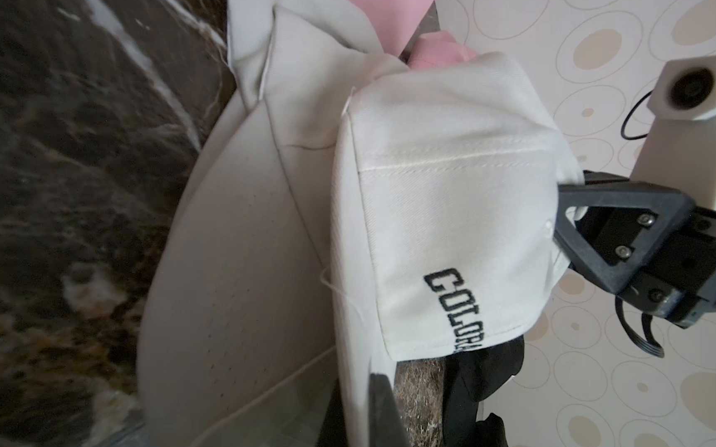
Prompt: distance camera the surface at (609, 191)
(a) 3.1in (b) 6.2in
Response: b

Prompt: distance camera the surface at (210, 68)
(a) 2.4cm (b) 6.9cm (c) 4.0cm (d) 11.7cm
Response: d

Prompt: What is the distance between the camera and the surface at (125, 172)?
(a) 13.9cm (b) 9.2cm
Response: b

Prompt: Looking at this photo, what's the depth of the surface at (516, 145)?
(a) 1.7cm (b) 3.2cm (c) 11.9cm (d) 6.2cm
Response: c

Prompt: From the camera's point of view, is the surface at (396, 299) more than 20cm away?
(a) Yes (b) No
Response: b

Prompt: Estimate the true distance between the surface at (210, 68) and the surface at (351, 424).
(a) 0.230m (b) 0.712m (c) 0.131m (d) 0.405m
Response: c

